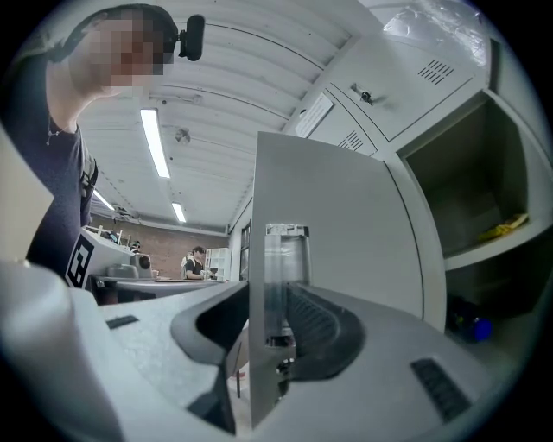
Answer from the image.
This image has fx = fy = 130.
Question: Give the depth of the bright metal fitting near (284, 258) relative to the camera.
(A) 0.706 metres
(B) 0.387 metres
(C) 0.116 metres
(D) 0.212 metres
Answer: (C)

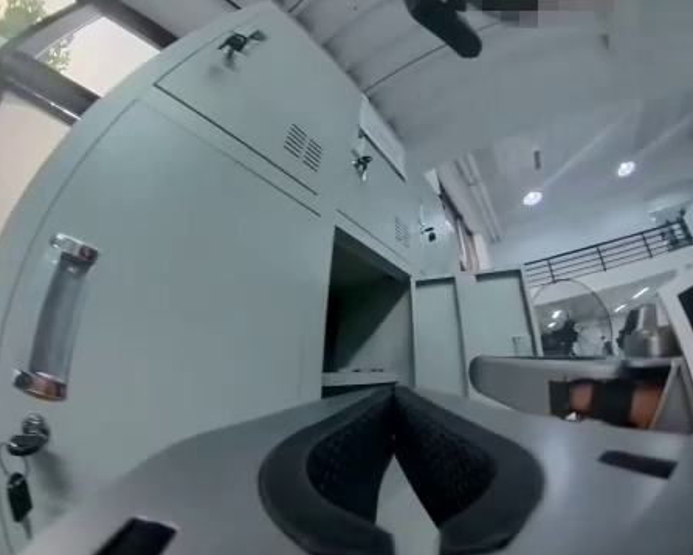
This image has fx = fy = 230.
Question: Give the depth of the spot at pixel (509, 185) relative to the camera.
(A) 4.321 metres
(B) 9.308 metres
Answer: (A)

